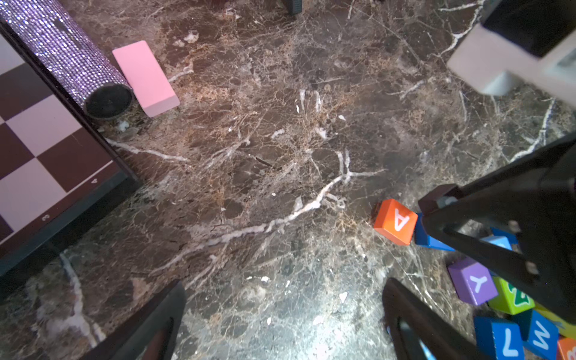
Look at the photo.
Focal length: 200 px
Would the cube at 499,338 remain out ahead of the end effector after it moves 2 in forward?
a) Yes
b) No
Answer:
b
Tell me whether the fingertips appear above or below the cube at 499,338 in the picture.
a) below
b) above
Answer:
b
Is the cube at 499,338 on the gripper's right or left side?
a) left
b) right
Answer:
b
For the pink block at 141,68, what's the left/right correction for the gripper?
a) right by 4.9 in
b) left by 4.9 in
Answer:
b
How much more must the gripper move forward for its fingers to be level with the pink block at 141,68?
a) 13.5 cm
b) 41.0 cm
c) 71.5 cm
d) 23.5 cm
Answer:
a
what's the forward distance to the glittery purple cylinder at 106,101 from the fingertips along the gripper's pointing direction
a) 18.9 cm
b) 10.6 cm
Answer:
b
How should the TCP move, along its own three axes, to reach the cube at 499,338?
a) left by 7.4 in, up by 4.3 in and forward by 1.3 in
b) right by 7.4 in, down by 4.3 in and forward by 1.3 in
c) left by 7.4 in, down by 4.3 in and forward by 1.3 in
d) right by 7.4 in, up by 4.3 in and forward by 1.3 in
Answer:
b
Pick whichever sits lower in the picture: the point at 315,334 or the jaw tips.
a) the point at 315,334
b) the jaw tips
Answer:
a
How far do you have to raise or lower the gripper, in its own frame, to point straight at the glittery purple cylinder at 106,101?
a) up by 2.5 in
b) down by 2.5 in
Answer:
a
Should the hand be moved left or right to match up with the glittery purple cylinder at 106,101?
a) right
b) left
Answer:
b
